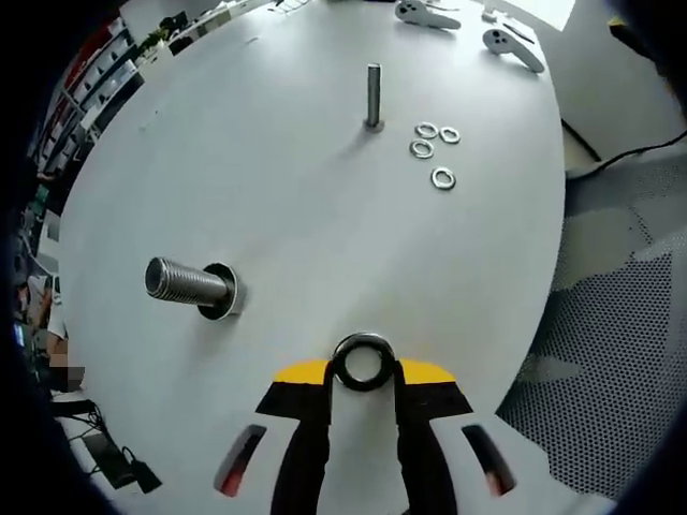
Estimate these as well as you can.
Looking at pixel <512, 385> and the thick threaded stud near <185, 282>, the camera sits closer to the thick threaded stud near <185, 282>.
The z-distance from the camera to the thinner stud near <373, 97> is 5 inches.
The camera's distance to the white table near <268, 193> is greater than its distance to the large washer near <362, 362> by 1 inch.
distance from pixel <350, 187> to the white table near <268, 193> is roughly 2 inches
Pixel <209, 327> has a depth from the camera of 5 inches.
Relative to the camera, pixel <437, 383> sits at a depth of 3 inches.
